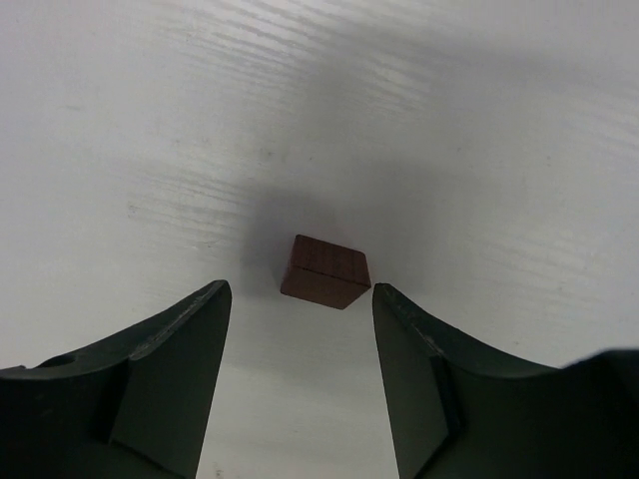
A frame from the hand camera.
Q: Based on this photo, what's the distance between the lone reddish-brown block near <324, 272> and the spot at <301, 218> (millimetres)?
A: 25 millimetres
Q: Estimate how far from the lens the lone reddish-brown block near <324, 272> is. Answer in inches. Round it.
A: 6 inches
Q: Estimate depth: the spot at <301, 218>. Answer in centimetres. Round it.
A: 16 centimetres
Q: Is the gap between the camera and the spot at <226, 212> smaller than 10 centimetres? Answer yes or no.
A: No
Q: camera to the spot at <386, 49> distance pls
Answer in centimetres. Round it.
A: 13 centimetres
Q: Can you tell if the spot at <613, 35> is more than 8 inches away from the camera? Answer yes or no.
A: No
